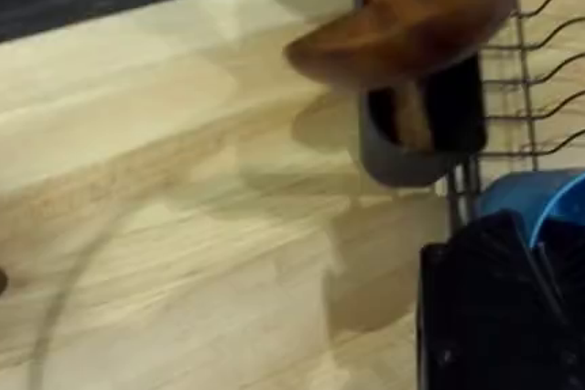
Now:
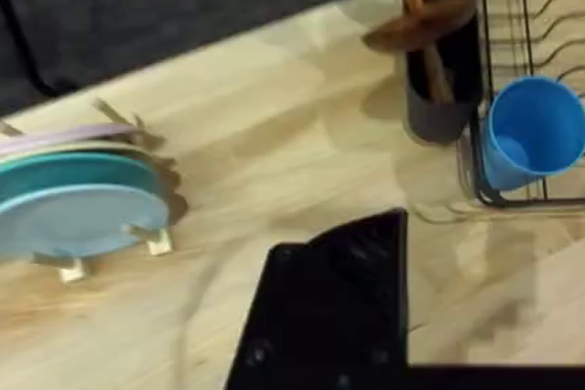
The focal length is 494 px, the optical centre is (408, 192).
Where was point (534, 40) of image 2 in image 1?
[529, 47]
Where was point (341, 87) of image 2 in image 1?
[262, 100]
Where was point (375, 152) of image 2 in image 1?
[309, 197]
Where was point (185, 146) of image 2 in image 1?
[5, 184]
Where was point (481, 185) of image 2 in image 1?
hidden
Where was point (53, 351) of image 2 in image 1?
out of view
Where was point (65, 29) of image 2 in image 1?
out of view
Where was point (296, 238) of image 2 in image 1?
[185, 328]
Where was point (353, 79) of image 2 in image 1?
[280, 89]
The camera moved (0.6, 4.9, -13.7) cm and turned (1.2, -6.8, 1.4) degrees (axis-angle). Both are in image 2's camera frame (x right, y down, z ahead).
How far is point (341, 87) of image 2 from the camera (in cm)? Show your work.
Same point in image 1: (262, 100)
Lens distortion: small
With the camera's turn undone = (262, 100) rotated by (-1.2, 6.8, -1.4) degrees = (322, 116)
Disparity in y = 116 - 87 = 29 px
Pixels from centre = 116 - 192 = -76 px
Depth = (focal length · move down - pixels from centre · move ahead) / disparity = (494 · 4.9 - (-76) · (-13.7)) / 29 = (2420.6 - 1041.2) / 29 = 1379.4 / 29 = 47.6 cm
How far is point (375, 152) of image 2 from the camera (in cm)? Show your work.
Same point in image 1: (309, 197)
Lens distortion: small
With the camera's turn undone = (309, 197) rotated by (-1.2, 6.8, -1.4) degrees = (369, 209)
Disparity in y = 209 - 152 = 57 px
Pixels from centre = 209 - 192 = 17 px
Depth = (focal length · move down - pixels from centre · move ahead) / disparity = (494 · 4.9 - 17 · (-13.7)) / 57 = (2420.6 - (-232.9)) / 57 = 2653.5 / 57 = 46.6 cm
